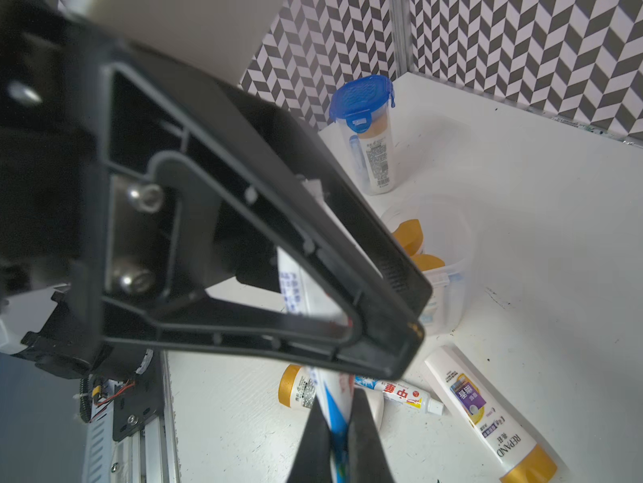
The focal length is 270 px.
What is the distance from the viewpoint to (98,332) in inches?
2.79

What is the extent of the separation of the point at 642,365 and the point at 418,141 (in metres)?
0.41

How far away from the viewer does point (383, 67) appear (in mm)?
672

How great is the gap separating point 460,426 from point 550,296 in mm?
164

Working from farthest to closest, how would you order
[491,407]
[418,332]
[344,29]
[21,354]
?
[344,29], [21,354], [491,407], [418,332]

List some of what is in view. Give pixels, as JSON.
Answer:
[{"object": "open cup", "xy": [456, 251]}]

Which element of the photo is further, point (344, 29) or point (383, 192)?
point (344, 29)

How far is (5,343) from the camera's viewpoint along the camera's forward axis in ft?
0.93

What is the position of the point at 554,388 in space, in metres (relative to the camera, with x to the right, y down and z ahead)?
(0.215, 0.127, 0.241)

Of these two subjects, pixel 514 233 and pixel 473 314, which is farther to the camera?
pixel 514 233

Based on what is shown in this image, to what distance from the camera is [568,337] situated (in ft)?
0.85

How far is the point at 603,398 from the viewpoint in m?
0.23

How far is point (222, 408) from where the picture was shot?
0.33 meters

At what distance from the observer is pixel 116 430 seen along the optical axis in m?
0.35

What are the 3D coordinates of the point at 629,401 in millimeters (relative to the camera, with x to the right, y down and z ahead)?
(263, 128, 220)

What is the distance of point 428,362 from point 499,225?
20.6 centimetres

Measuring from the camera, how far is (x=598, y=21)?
351 millimetres

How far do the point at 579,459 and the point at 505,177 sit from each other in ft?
1.07
